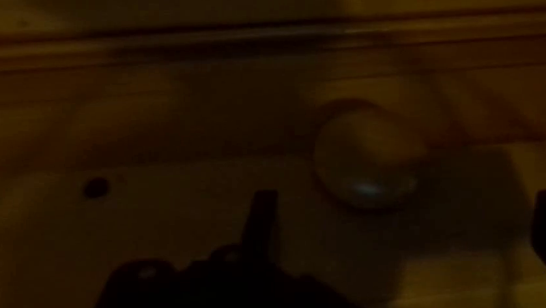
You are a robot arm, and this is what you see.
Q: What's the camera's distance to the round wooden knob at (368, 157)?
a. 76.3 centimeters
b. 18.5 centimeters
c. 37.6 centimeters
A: b.
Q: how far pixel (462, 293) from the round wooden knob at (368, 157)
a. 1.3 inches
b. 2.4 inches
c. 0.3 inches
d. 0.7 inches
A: b.
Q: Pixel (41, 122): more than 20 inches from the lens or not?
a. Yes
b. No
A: b.
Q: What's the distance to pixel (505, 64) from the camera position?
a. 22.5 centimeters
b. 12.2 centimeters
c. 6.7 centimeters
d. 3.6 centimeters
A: a.
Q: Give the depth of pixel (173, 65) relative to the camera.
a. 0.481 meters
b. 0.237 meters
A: b.
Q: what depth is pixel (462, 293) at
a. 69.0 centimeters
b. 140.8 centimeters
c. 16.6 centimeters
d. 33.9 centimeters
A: c.
